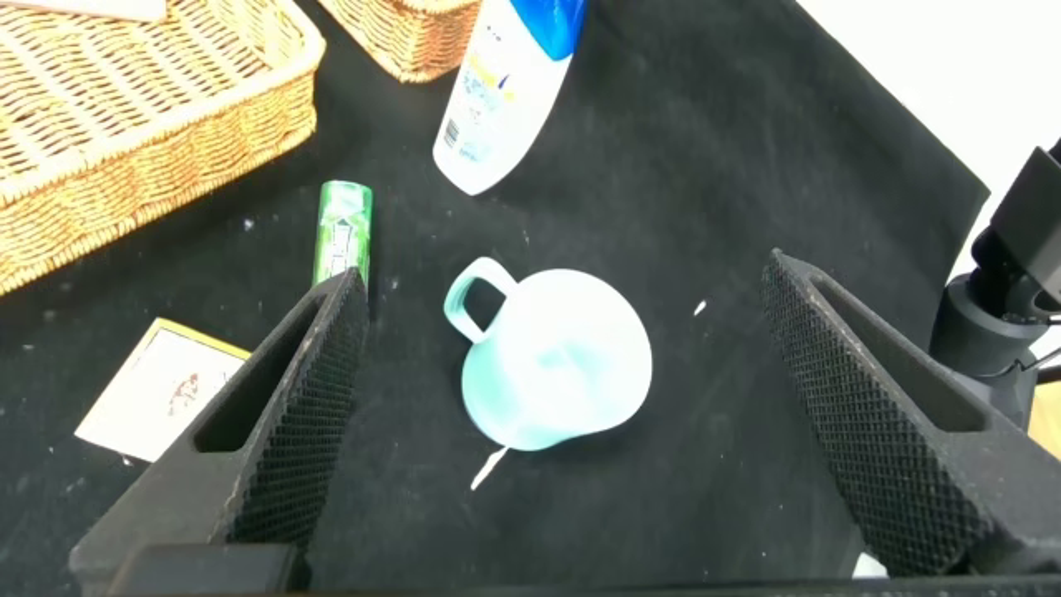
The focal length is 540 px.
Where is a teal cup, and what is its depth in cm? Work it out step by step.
Position in the image: (557, 364)
Edge pixels: (535, 275), (570, 437)
Size in the image = sqrt((570 - 535)^2 + (437 - 275)^2) = 166 px
Actual size: about 7.6 cm
Distance from the camera = focal length * actual size / size in the image = 540 * 7.6 / 166 = 24.7 cm
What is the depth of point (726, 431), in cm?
36.9
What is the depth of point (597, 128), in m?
0.45
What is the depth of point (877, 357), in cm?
9.4
